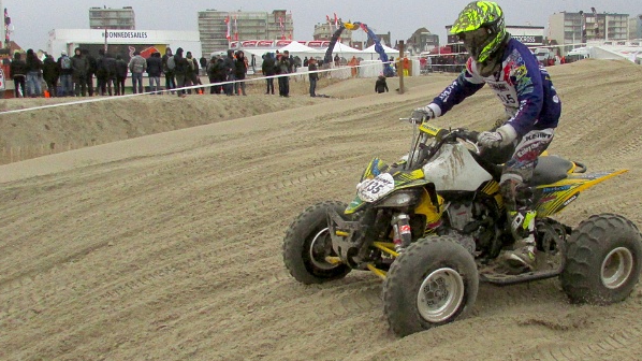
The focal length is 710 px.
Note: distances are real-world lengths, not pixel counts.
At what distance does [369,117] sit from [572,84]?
3.78 metres

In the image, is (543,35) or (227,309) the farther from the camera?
(543,35)

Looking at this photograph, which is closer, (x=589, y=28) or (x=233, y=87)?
(x=233, y=87)

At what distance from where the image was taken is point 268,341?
15.2 feet

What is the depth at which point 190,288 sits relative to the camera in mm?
5714

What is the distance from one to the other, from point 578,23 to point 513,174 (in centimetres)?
5466

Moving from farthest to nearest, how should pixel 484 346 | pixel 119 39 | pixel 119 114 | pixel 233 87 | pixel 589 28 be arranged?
pixel 589 28 > pixel 119 39 > pixel 233 87 > pixel 119 114 > pixel 484 346

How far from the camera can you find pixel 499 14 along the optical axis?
4.81 meters

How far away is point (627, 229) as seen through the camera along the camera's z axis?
186 inches

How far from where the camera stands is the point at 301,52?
122 feet

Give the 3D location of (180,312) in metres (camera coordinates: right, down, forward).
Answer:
(-1.00, 0.95, 5.28)

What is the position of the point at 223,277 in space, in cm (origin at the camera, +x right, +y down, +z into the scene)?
(-77, 78, 584)

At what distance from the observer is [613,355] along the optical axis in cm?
403

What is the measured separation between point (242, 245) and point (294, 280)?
1130mm

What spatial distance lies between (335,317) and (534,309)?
133cm

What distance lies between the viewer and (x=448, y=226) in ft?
15.8

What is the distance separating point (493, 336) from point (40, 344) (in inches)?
121

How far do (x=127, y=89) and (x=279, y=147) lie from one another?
16331 mm

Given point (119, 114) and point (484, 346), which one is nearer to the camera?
point (484, 346)

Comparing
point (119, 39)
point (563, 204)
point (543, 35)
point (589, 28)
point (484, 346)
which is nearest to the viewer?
point (484, 346)

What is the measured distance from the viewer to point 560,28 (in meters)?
52.8

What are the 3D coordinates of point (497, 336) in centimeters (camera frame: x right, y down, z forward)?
(106, 94, 424)

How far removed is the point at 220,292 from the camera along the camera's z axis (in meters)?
5.56
